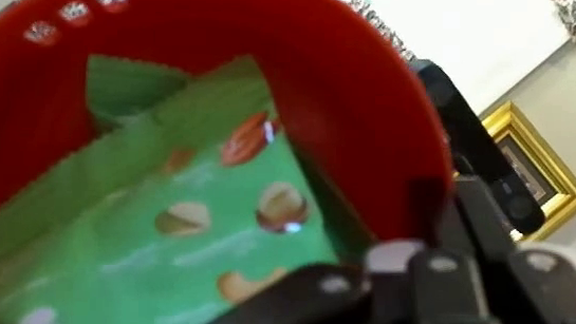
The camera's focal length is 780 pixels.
Input: From where the camera stands, is point <501, 133> or point <26, 55> closer?
Output: Point <26, 55>
Input: From where the camera stands, is the red bowl seen at <318, 22> or point <480, 7> closer?
Output: The red bowl seen at <318, 22>
Input: From where the camera stands, is point <412, 280> or point <163, 211> closer?
Output: Point <412, 280>
Input: From where the camera stands, is point <340, 31> or point <465, 29> closer?
Output: Point <340, 31>
Input: Say how far point <480, 7> is from the red bowl seen at <318, 22>.
Output: Approx. 203.4 cm
